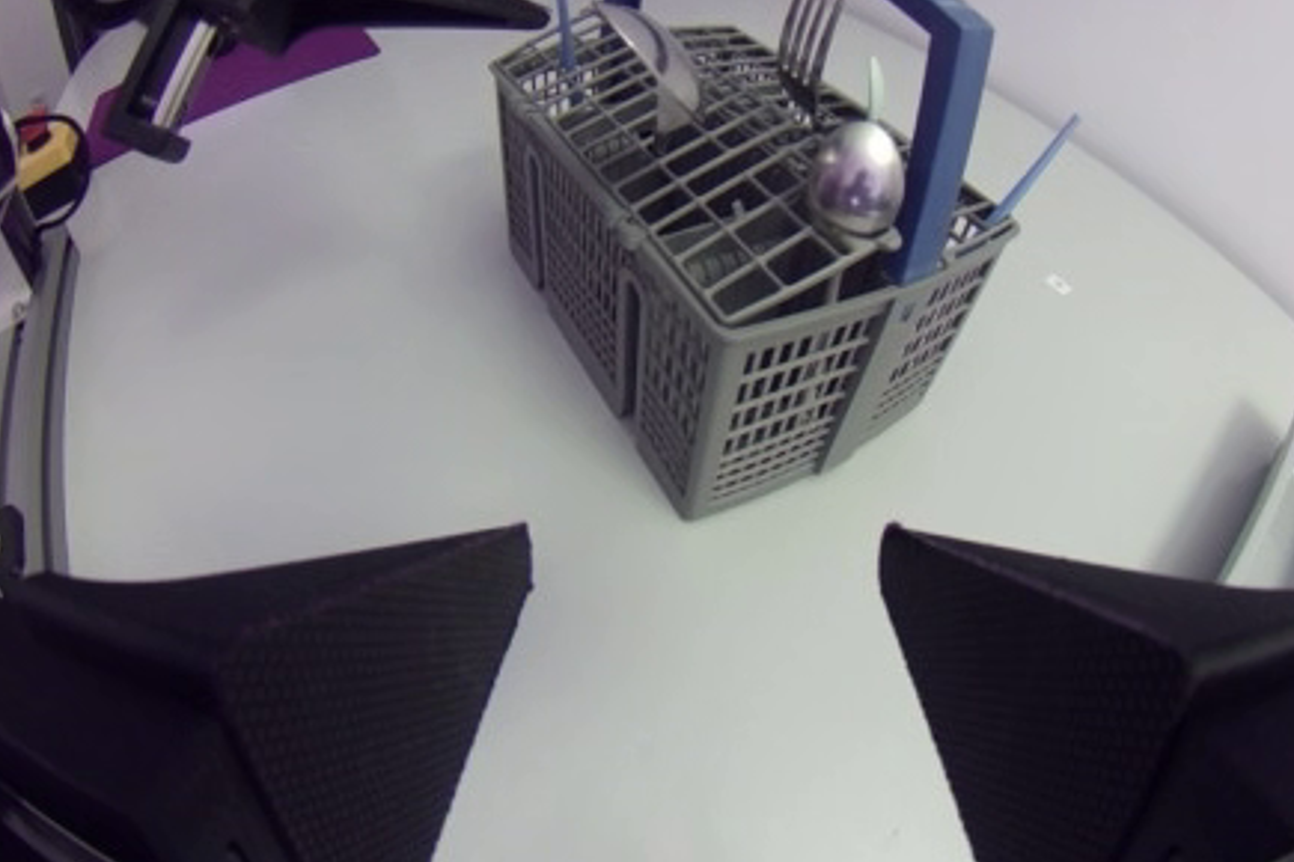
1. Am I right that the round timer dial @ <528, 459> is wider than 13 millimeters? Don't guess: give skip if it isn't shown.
skip
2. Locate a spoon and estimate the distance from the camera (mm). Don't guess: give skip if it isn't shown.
<858, 164>, 185 millimeters
